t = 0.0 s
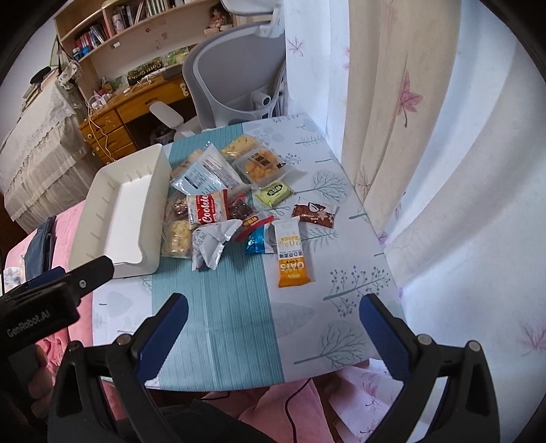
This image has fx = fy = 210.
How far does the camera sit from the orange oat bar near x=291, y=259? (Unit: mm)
350 mm.

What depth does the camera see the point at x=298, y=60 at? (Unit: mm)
412 mm.

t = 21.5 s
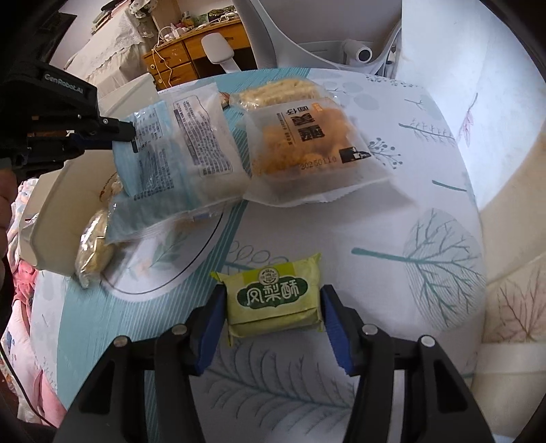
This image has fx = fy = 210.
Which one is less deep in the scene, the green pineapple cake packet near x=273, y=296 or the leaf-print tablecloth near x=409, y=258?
The green pineapple cake packet.

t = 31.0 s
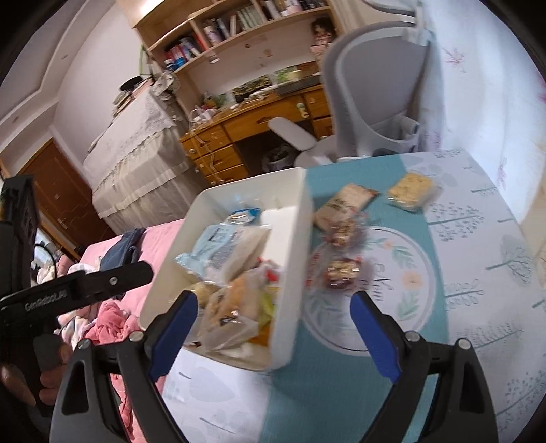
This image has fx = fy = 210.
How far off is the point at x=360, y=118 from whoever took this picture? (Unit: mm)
429 mm.

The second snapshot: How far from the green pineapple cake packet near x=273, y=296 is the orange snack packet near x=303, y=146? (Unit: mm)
96 mm.

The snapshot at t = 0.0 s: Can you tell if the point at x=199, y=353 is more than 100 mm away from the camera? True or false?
True.

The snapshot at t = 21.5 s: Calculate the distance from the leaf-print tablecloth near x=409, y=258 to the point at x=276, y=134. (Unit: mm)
135 mm.

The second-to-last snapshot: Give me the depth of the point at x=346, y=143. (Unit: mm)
128 mm.

